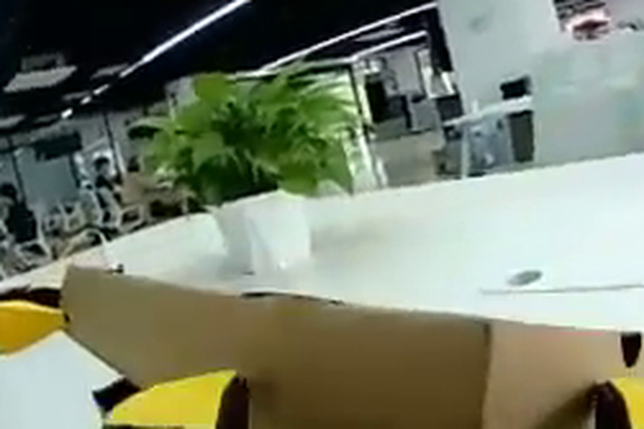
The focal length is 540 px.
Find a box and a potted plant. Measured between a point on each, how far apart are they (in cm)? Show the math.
Box: at (442, 427), depth ≈ 8.4 cm
Potted plant: at (252, 145), depth ≈ 78.4 cm
Gap across the image ≈ 23.5 cm
Depth gap = 78.4 − 8.4 = 70.0 cm
Distance = √(gap across the image² + depth gap²) = √(23.5² + 70.0²) = 73.8 cm
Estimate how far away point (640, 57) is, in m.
1.081
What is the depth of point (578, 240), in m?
0.627
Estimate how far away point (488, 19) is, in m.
5.798
